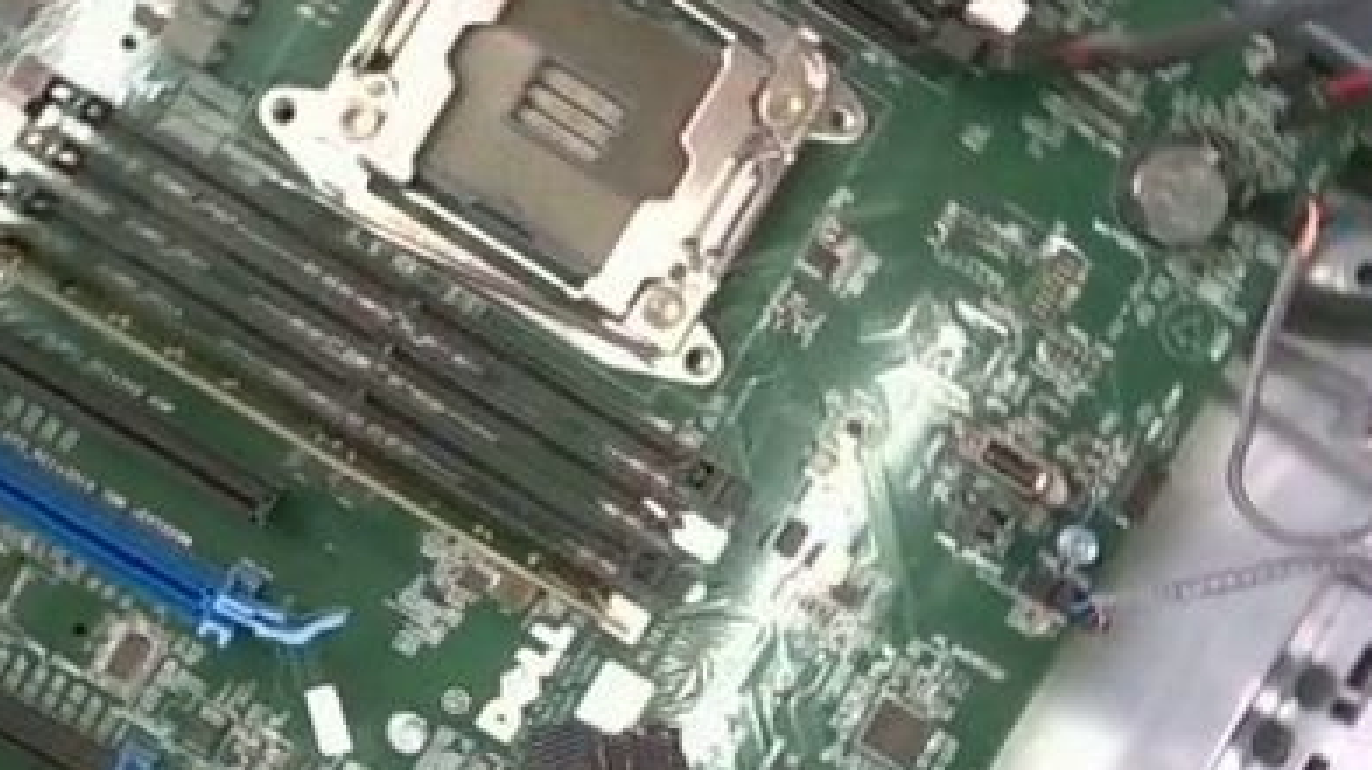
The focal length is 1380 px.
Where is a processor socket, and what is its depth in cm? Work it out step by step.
Location: (565, 113)
Edges: (379, 5), (754, 224)
Size in pixels = √((754 − 379)² + (224 − 5)²) = 434 px
Physical size ≈ 8.3 cm
Depth = focal length × physical size / size in pixels = 1380 × 8.3 / 434 = 26.4 cm
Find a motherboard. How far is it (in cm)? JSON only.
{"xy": [407, 260], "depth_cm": 26.9}
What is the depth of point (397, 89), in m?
0.27
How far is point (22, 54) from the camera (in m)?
0.26
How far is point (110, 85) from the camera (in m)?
0.26
